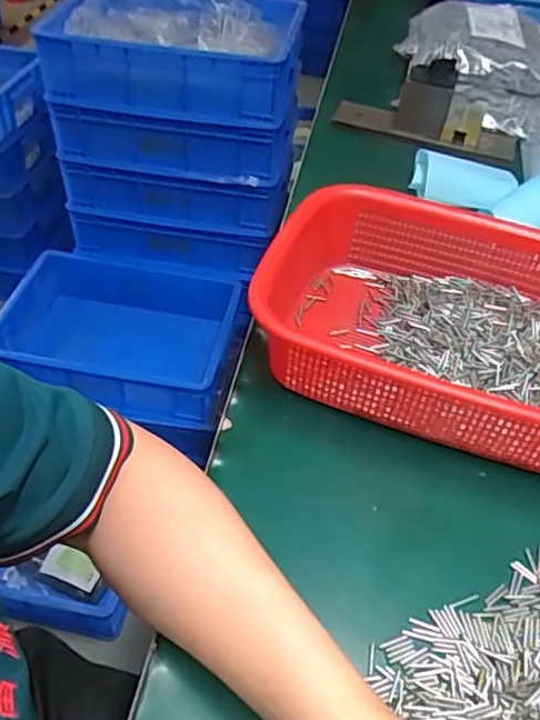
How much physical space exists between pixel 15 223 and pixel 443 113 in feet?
3.432

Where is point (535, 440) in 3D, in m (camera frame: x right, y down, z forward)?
(0.168, 0.051, 0.410)

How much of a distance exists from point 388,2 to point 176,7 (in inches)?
15.84

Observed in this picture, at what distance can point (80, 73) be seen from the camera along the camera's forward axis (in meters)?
1.056

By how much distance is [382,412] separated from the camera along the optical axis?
0.445 metres

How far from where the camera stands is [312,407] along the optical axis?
46.9 cm

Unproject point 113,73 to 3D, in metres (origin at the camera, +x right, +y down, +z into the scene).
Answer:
(-0.247, -0.452, 1.046)

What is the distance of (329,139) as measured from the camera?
78.8cm

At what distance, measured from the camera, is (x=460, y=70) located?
0.810 meters

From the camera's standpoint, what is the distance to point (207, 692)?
32.6 centimetres

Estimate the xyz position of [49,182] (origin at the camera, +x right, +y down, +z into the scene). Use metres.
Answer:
(-0.522, -0.418, 1.547)

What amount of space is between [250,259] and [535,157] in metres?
0.577

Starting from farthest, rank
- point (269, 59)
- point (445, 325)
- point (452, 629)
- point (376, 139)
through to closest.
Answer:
point (269, 59) > point (376, 139) > point (445, 325) > point (452, 629)

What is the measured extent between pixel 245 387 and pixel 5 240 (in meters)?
1.201

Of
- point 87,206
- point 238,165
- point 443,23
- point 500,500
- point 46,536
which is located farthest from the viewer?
point 87,206

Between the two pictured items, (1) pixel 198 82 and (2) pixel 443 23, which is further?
(1) pixel 198 82

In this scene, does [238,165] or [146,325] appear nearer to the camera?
[238,165]

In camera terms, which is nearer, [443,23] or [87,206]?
[443,23]

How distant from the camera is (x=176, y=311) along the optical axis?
1327mm

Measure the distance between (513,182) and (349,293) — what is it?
0.247m

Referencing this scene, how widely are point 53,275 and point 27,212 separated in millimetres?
254

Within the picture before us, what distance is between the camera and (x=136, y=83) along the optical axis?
1.044m

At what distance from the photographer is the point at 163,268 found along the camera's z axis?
1283 millimetres
